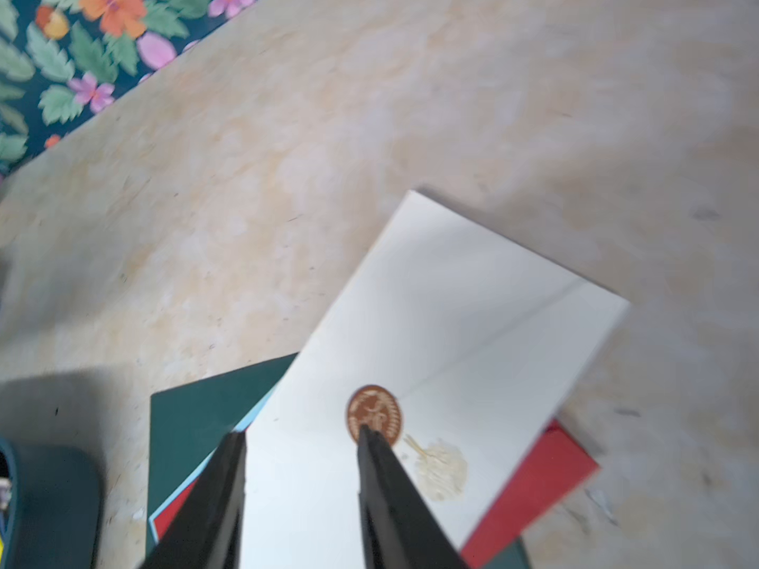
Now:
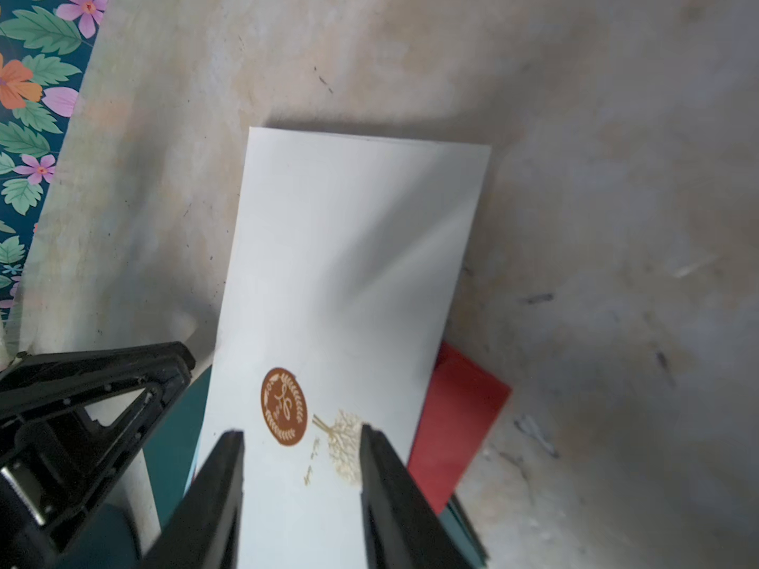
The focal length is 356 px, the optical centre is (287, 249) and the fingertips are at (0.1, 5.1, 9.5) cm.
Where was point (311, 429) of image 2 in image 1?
[401, 445]
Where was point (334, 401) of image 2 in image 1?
[434, 430]
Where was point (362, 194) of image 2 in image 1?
[508, 287]
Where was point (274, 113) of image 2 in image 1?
[426, 187]
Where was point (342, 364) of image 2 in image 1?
[453, 405]
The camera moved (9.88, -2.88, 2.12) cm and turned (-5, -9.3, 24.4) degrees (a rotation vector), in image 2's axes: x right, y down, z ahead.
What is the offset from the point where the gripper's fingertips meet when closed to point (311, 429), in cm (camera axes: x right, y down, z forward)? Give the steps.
Same point in image 1: (401, 445)
Lens distortion: small
With the camera's turn undone = (401, 445) rotated by (5, 9.3, -24.4) degrees = (531, 343)
Disparity in x = 531 − 311 = 220 px
Pixels from centre = 531 − 287 = 244 px
Depth = (focal length × move right − pixels from centre × move ahead) / disparity = (356 × 9.88 − 244 × 2.12) / 220 = (3517.28 − 517.28) / 220 = 3000 / 220 = 13.6 cm
Right of the camera ≈ 0.9 cm
Down from the camera ≈ 6.4 cm
From the fingertips = (right, down, depth) − fingertips = (0.9, 6.4, 13.6) − (0.1, 5.1, 9.5) = (0.8, 1.3, 4.1) cm
Between the fingers? no
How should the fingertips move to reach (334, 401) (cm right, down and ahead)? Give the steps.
Same point in image 1: (434, 430)
Lens distortion: small
With the camera's turn undone = (434, 430) rotated by (5, 9.3, -24.4) degrees = (561, 316)
Disparity in x = 561 − 334 = 227 px
Pixels from centre = 561 − 287 = 274 px
Depth = (focal length × move right − pixels from centre × move ahead) / disparity = (356 × 9.88 − 274 × 2.12) / 227 = (3517.28 − 580.88) / 227 = 2936.4 / 227 = 12.9 cm
Right of the camera ≈ 1.7 cm
Down from the camera ≈ 5.2 cm
From the fingertips = (right, down, depth) − fingertips = (1.7, 5.2, 12.9) − (0.1, 5.1, 9.5) = (1.6, 0.1, 3.4) cm
Between the fingers? no
